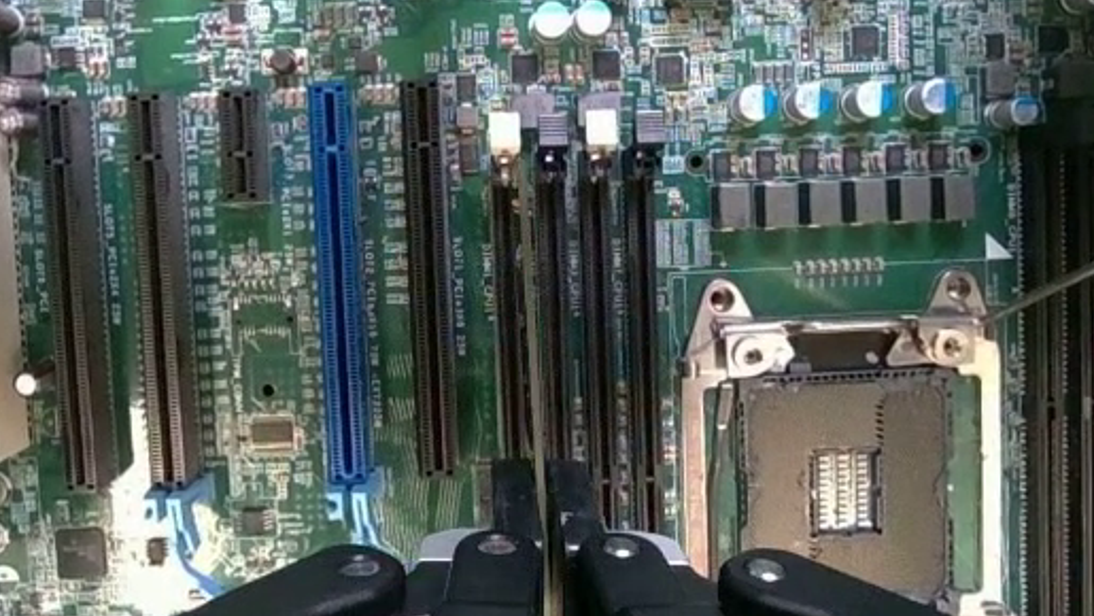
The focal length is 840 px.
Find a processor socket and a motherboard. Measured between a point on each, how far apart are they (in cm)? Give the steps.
Processor socket: at (848, 468), depth ≈ 19.8 cm
Motherboard: at (272, 436), depth ≈ 19.9 cm
Gap in the image plane ≈ 13.7 cm
Depth gap = 19.9 - 19.8 = 0.1 cm
Total distance = √(gap in the image plane² + depth gap²) = √(13.7² + 0.1²) = 13.7 cm
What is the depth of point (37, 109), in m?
0.187
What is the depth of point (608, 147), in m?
0.178
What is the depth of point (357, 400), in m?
0.191
